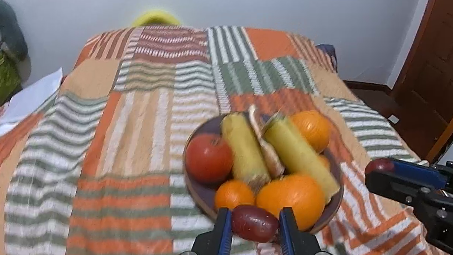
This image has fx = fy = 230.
> To grasp the tomato located at column 208, row 156, what opening width is needed? (Unit: centimetres) A rough figure will do. Digits only.
5
